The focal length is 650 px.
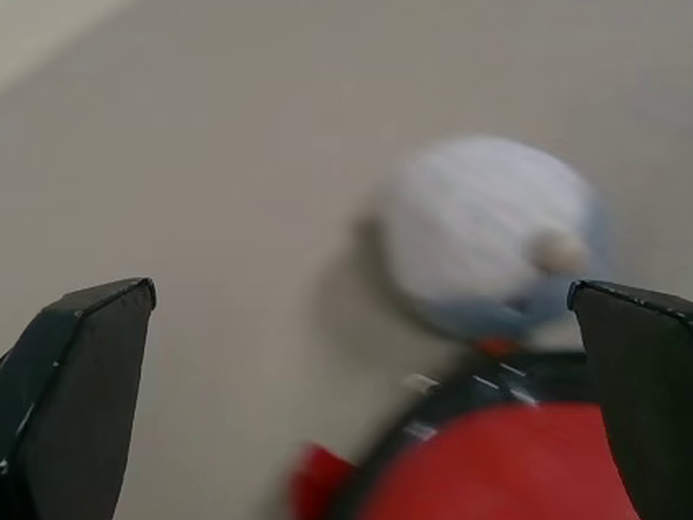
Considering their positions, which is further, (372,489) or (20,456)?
(372,489)

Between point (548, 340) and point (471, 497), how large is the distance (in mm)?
76

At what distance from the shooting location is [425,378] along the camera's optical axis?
0.800 ft

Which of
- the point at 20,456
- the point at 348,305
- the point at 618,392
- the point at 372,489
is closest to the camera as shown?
the point at 20,456

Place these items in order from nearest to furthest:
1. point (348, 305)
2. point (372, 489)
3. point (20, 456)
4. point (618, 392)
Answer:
point (20, 456) → point (618, 392) → point (372, 489) → point (348, 305)

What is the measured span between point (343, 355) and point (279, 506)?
0.064 m

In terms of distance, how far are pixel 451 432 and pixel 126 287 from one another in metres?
0.153

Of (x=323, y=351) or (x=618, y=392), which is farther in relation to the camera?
(x=323, y=351)

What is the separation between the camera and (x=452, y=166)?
0.250m

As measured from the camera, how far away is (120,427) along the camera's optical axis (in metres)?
0.084

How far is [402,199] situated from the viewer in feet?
0.838

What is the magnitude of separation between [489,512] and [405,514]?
0.083ft

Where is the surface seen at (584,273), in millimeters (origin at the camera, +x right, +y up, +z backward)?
(85, -5, -237)

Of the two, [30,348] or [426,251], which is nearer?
[30,348]

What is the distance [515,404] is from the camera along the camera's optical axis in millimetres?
225

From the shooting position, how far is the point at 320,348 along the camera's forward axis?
0.837 feet

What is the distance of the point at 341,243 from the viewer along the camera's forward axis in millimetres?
297

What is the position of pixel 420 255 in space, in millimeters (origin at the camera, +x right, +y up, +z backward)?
(27, 2, -244)

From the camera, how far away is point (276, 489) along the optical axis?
0.700ft

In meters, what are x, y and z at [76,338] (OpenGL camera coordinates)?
(-0.031, -0.009, -0.072)

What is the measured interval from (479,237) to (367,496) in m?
0.096

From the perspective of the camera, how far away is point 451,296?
0.236 metres
